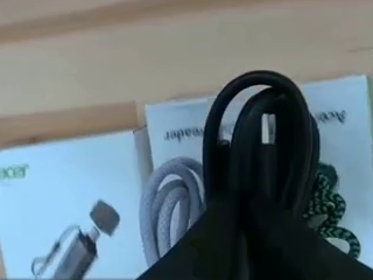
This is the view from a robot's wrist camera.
what is distance of point x=356, y=43 to the camera
Answer:
Around 13.5 centimetres
How far does the camera sit from the grey coil located at x=174, y=204?
Answer:
Around 14.5 centimetres
Please report the distance between the lens and point x=101, y=50.
Answer:
Around 17.2 centimetres
